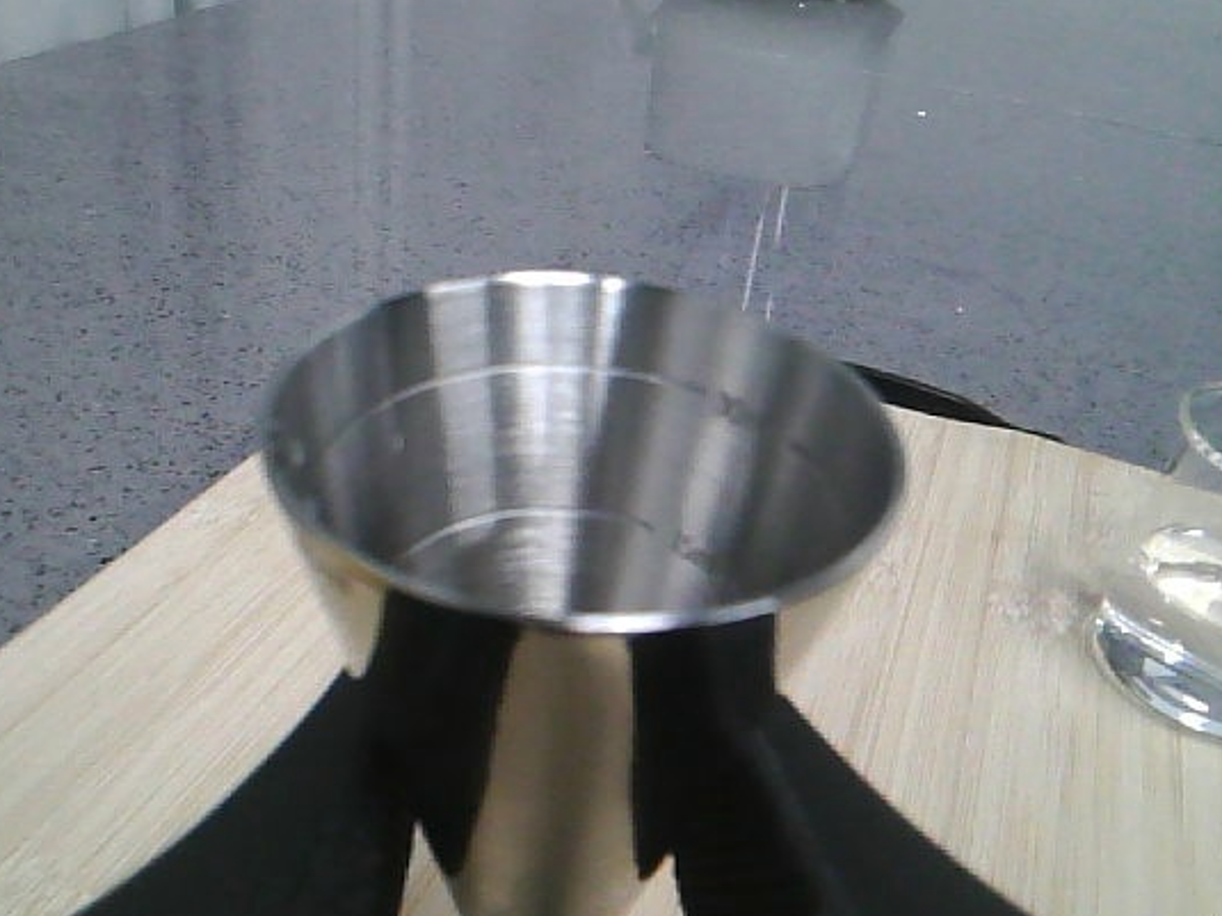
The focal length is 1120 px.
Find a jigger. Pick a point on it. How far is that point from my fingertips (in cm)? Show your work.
Where the fingertips would meet: at (550, 712), depth ≈ 11.6 cm
Jigger: at (560, 485), depth ≈ 10.7 cm
Ahead = object depth - fingertip depth = 10.7 - 11.6 = -0.9 cm
Right of the fingertips ≈ 0.1 cm
Down from the fingertips ≈ -2.4 cm
Straight-line distance = √(ahead² + right² + down²) = √((-0.9)² + 0.1² + (-2.4)²) = 2.6 cm
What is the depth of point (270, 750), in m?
0.087
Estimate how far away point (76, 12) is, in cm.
62.3
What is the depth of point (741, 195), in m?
0.532
